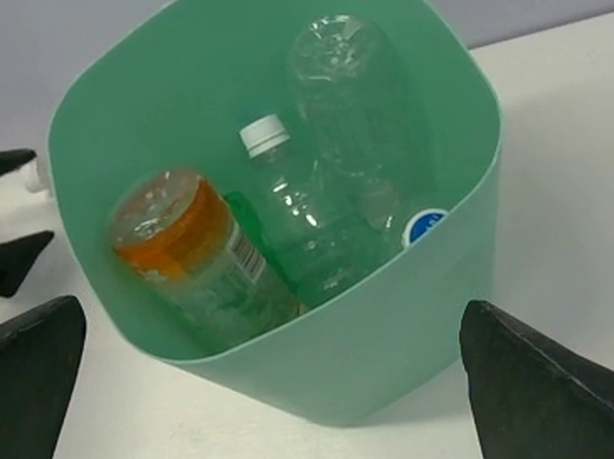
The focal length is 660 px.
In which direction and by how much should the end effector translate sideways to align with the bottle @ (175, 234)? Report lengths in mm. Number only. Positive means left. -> +58
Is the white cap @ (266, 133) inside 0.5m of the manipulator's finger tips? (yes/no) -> yes
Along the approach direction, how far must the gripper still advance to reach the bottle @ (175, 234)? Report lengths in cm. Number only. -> 14.3
